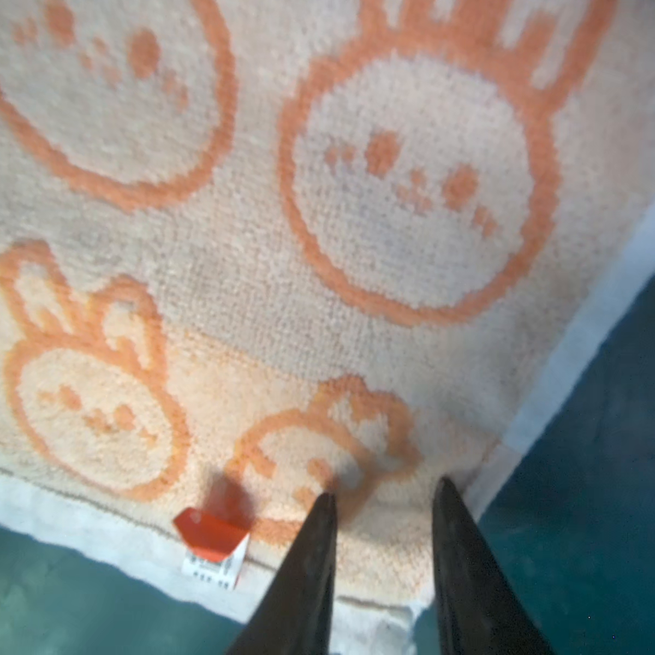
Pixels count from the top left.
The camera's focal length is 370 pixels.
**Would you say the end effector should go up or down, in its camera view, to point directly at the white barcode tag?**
down

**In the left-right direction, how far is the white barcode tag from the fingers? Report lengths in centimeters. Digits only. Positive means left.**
+4.9

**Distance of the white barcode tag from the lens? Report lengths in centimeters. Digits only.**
11.7

